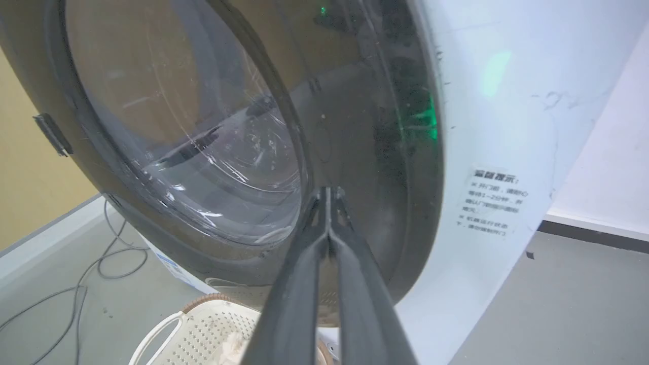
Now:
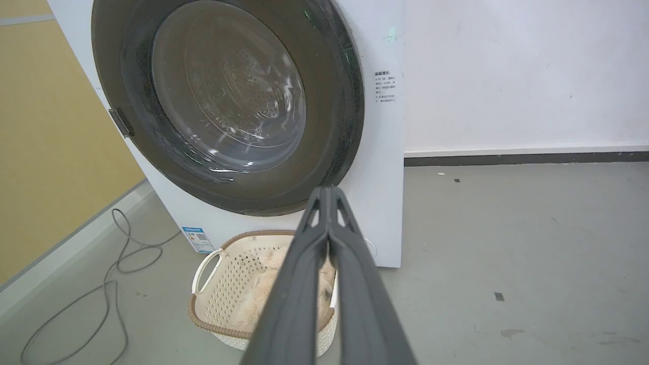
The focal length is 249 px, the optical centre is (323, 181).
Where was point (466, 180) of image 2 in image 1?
[538, 255]
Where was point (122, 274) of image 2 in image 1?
[100, 277]
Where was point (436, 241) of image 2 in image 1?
[480, 353]
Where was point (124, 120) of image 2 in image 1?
[56, 132]
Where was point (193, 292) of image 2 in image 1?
out of view
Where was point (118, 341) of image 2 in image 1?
out of view
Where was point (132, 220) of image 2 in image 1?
hidden
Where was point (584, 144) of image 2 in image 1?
out of view
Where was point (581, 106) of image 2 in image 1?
out of view
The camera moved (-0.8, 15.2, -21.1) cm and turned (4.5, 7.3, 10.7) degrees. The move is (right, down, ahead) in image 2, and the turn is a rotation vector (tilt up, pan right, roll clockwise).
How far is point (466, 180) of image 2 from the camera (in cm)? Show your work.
In image 1: (538, 255)
Lens distortion: too large to triangulate
Depth ≈ 90.4 cm
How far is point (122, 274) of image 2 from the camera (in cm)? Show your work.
In image 1: (100, 277)
Lens distortion: too large to triangulate
Depth ≈ 80.0 cm
